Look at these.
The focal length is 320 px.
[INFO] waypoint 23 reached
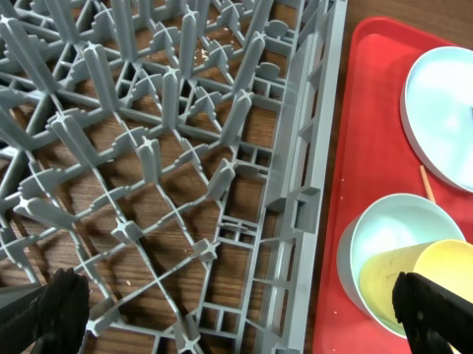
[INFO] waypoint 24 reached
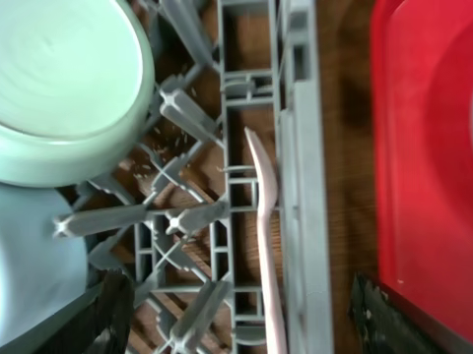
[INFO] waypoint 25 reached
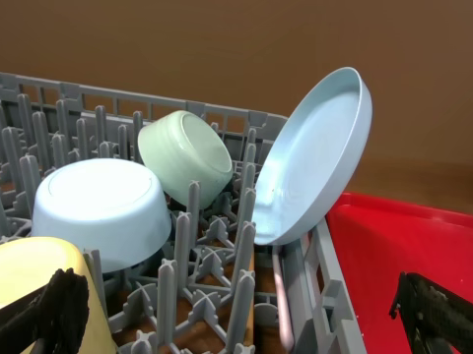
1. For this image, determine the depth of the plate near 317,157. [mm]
326
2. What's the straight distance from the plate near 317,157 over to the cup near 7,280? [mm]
268
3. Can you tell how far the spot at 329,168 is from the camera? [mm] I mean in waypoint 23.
319
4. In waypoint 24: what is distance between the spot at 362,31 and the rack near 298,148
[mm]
144
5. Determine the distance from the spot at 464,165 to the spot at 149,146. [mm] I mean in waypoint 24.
215
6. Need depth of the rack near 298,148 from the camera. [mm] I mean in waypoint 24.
125
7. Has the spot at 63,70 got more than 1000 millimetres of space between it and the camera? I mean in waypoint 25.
No
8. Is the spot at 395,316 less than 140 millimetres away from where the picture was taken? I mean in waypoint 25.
No
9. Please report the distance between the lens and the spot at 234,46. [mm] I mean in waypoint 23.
330
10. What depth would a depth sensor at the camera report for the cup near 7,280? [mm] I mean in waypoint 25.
152
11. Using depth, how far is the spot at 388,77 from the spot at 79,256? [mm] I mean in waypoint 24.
226
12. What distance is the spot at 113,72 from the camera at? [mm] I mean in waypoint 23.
296
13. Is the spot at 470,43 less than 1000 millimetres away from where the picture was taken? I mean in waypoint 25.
Yes
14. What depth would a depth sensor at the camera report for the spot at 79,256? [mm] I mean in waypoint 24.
184
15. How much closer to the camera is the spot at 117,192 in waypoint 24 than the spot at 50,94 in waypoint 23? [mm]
51
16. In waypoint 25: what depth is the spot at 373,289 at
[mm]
331
